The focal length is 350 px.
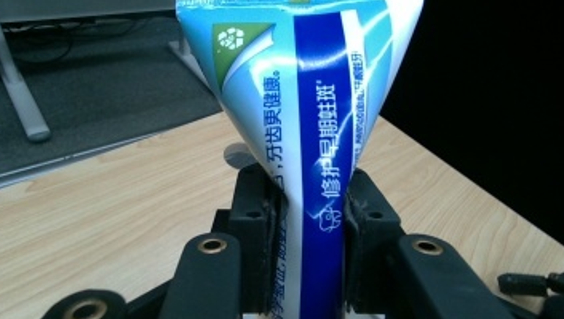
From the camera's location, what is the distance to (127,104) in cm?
138.7

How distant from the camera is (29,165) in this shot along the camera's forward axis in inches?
42.49

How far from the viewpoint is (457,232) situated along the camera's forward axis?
41.8 cm

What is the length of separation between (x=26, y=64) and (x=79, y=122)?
1.474 ft

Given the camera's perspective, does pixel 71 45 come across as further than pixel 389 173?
Yes

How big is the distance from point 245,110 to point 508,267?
43.0 centimetres

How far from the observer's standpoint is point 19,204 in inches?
12.40

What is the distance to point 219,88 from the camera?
86 mm

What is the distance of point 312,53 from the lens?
0.270 ft

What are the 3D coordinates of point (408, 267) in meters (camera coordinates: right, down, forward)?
(0.024, 0.021, 0.067)

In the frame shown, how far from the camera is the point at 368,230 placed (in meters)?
0.08

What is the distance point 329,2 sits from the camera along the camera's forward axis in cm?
8.7

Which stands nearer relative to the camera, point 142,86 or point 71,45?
point 142,86

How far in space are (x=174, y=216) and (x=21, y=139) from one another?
112.1 centimetres

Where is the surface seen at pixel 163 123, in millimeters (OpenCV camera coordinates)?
(-470, -142, 1359)

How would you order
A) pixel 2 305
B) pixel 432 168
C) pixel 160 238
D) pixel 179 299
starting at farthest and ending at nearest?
pixel 432 168 > pixel 160 238 > pixel 2 305 > pixel 179 299

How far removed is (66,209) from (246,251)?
1.044 ft

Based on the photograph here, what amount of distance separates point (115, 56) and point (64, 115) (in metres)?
0.47

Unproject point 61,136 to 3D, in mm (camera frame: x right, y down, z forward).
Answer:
(-784, -82, 1193)

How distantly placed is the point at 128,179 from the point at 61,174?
0.07 metres

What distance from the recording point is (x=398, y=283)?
72 mm

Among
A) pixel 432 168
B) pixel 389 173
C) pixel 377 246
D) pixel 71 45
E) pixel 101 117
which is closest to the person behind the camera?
pixel 377 246

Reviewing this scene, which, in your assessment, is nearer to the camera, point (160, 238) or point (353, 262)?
point (353, 262)
